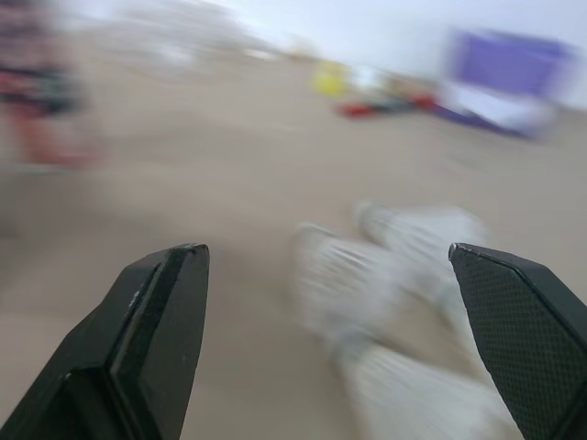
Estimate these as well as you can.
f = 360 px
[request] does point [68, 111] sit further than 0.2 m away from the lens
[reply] yes
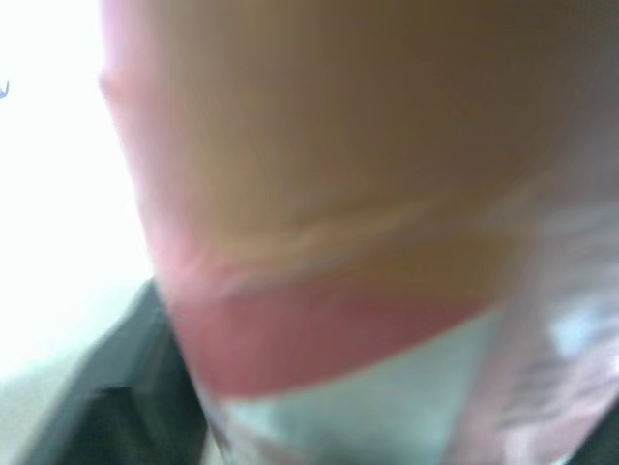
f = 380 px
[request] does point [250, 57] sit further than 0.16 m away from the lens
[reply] no
